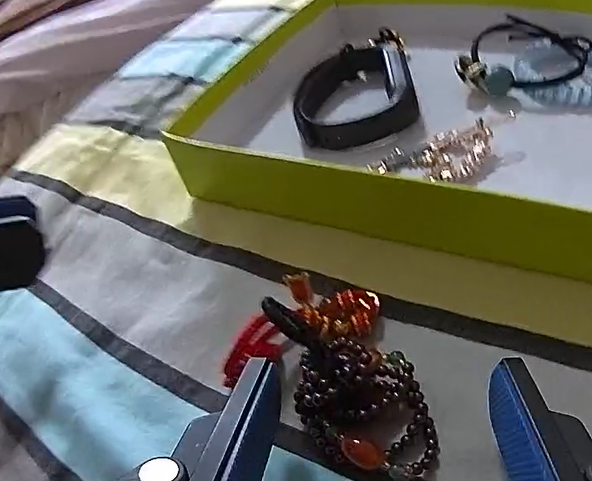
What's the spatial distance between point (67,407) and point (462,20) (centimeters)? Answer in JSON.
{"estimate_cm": 25.6}
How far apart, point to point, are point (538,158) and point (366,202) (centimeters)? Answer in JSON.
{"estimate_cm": 7.1}
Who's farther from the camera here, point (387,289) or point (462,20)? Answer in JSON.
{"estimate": "point (462,20)"}
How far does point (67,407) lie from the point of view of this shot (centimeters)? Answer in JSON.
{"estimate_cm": 16.5}
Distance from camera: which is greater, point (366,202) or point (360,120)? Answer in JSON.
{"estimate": "point (360,120)"}
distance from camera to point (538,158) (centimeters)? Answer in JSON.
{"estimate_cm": 17.5}
